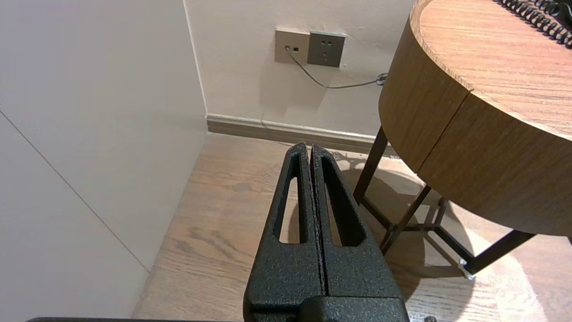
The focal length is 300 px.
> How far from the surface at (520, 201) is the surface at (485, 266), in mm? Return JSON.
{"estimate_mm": 436}
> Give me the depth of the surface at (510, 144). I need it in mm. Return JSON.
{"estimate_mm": 319}
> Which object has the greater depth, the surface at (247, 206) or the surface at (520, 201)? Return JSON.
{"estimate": "surface at (247, 206)"}
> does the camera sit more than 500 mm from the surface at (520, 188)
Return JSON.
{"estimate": false}
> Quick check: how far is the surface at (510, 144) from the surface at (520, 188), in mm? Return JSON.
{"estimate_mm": 65}
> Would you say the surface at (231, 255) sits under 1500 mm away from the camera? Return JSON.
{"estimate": true}
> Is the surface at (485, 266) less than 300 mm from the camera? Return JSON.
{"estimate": false}
